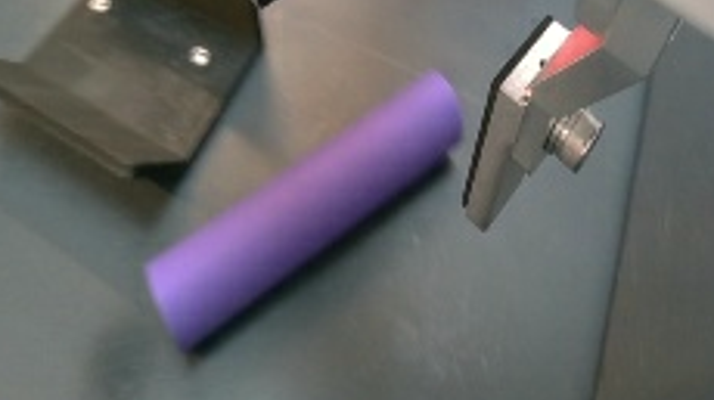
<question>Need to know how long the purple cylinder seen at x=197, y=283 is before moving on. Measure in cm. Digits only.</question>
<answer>14.9</answer>
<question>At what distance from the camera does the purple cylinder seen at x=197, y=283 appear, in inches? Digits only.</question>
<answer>7.6</answer>
